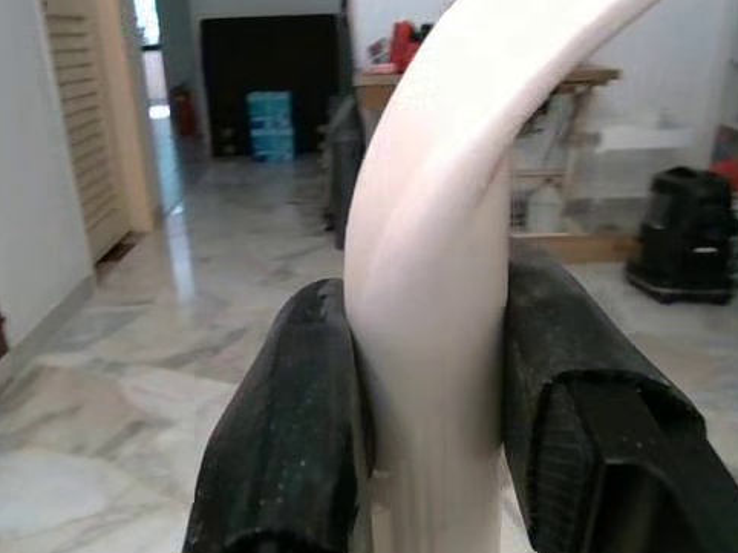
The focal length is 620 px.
Q1. Kindly provide the distance between the surface at (431,225) and the surface at (6,536). (Unit: centimetres)
A1. 123.4

Q2. which of the surface at (6,536) and the surface at (431,225) does the camera see from farther away
A2. surface at (6,536)

Q3. please estimate depth for the surface at (463,362)
(Unit: centimetres)
A3. 7.4

Q4. For the log: distance between the surface at (383,350) and the surface at (457,402), in centimetres?
A4. 1.2

Q5. Distance of the surface at (457,402) from the lens, in centimetres?
A5. 7.7

Q6. How far back from the lens is the surface at (383,350), in centimetres?
A6. 7.4

